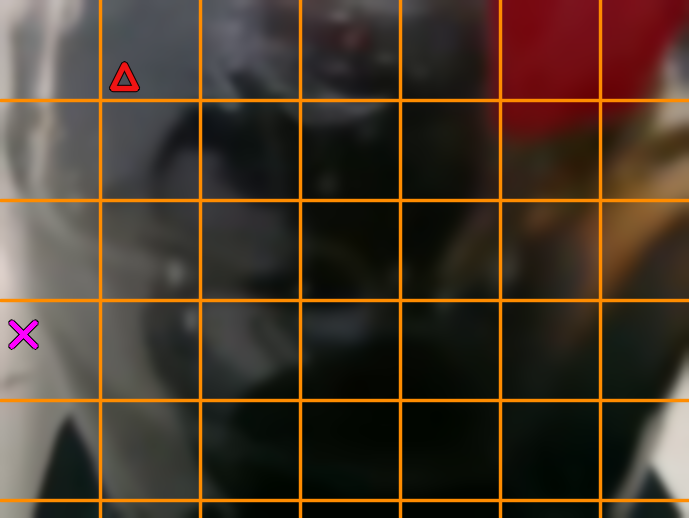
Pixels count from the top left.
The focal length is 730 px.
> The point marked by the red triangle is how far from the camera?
It's 11.1 cm away.
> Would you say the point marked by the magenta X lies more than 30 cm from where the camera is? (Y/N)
N
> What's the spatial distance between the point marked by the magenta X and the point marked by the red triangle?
6.7 cm or so.
